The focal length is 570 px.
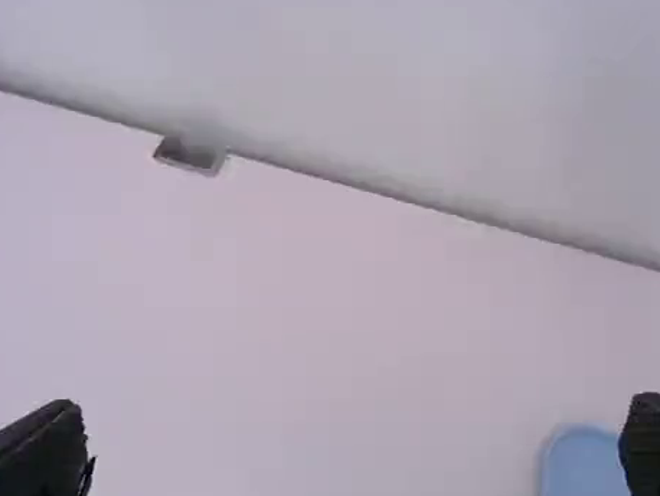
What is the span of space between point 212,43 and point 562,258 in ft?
1.17

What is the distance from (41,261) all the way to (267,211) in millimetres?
190

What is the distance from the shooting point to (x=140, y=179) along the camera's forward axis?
0.52 m

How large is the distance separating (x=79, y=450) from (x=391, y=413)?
351 millimetres

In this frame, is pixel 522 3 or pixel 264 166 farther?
pixel 264 166

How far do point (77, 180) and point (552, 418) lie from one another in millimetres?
449

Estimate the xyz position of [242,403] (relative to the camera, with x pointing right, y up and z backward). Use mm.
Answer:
(-64, -113, -423)

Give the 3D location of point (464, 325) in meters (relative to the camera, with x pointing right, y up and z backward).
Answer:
(0.111, -0.063, -0.464)

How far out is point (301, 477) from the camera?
15.70 inches

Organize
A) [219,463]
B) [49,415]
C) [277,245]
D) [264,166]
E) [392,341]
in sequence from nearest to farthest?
[49,415] < [219,463] < [392,341] < [277,245] < [264,166]

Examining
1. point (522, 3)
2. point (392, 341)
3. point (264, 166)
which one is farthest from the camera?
point (264, 166)

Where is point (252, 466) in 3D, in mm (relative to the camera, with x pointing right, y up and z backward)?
(-53, -151, -401)

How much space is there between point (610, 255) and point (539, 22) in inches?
10.49

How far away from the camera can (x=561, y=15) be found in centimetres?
35.3

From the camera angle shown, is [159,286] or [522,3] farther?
[159,286]

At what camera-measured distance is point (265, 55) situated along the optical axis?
17.97 inches

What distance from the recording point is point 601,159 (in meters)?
0.44

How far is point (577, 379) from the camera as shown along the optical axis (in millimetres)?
445

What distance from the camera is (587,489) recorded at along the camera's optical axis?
39.9 centimetres

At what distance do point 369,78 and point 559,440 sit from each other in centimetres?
31.0

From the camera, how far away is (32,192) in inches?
19.89

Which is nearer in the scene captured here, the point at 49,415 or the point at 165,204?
the point at 49,415

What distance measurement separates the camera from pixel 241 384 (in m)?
0.43
